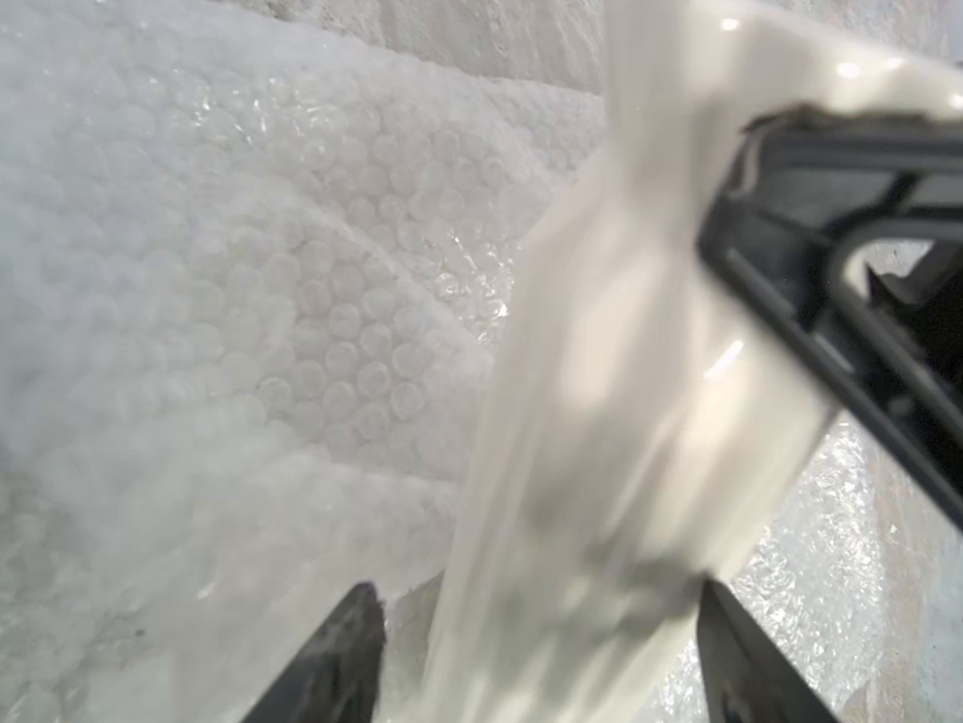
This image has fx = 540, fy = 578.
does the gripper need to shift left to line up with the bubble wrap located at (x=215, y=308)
yes
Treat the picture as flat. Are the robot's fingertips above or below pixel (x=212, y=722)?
above
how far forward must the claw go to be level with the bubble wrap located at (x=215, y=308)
approx. 7.7 cm
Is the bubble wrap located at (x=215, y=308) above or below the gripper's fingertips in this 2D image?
above
